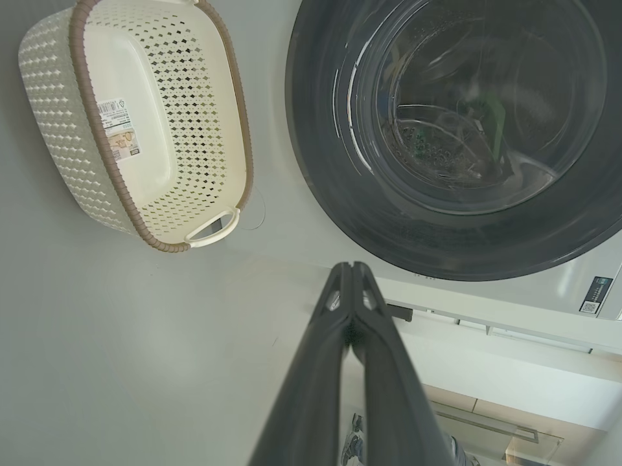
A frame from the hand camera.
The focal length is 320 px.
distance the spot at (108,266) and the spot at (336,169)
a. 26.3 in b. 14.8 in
b
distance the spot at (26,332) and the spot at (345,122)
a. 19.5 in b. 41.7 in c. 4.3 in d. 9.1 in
a
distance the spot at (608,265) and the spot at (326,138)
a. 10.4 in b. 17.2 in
b
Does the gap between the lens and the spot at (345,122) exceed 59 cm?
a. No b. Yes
a
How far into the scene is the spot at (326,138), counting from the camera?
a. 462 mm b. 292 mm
a
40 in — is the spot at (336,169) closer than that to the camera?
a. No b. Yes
b
